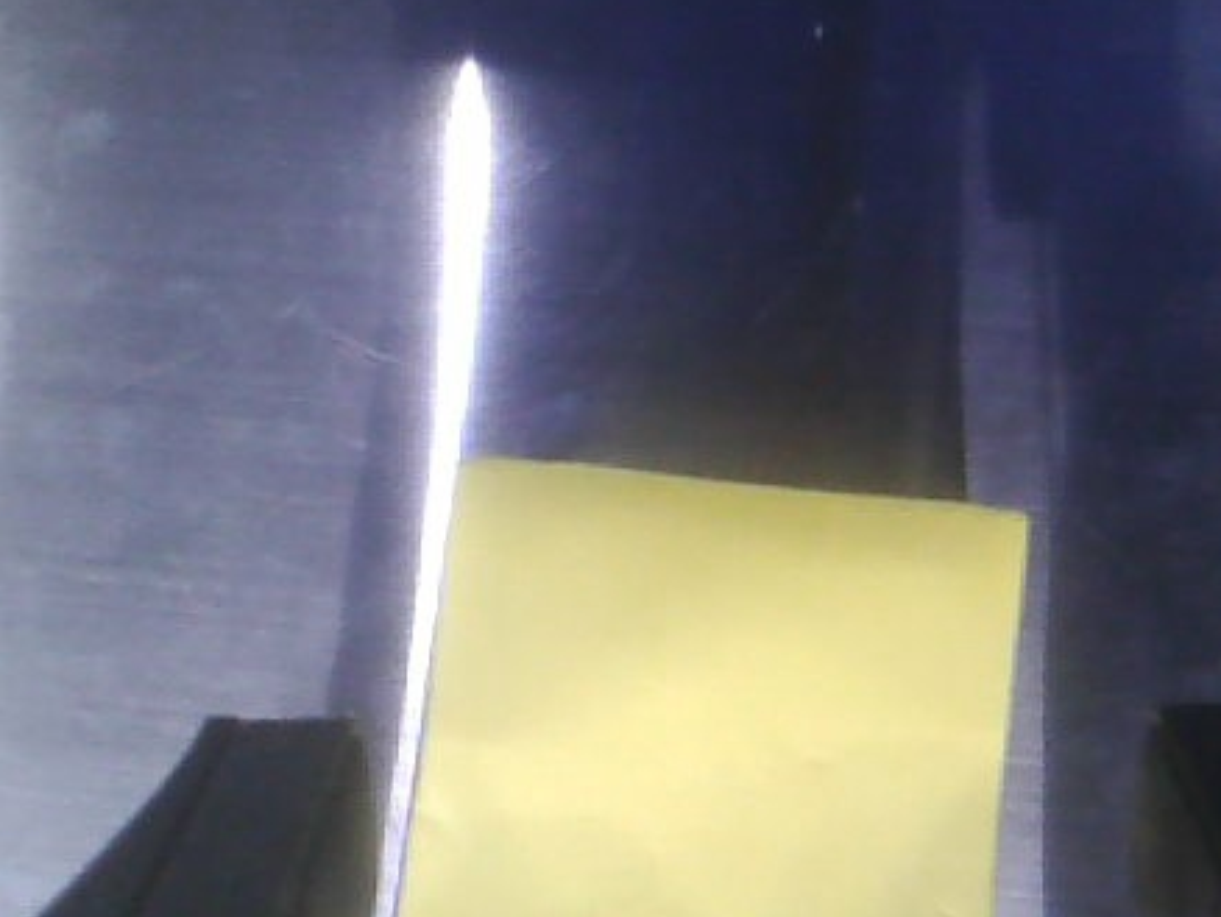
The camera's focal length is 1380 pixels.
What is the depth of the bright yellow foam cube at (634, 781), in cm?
14.3
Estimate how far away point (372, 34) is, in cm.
21.2
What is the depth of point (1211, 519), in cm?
20.1
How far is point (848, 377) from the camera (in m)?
0.204
